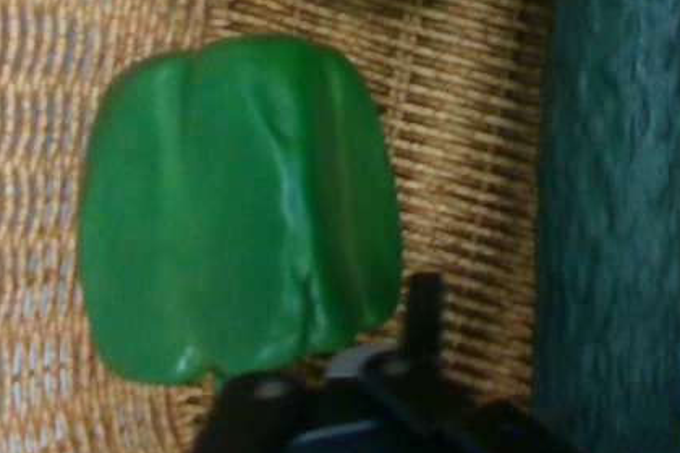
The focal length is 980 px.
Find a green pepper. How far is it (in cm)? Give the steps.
Pixel: (240, 228)
Edge pixels: (79, 236), (392, 176)
Span in pixels = √((392 − 79)² + (236 − 176)²) = 319 px
Physical span ≈ 7.6 cm
Distance from the camera = focal length × physical span ÷ span in pixels = 980 × 7.6 ÷ 319 = 23.3 cm
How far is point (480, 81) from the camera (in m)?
0.26
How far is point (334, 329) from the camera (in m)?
0.22
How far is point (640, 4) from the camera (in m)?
0.20
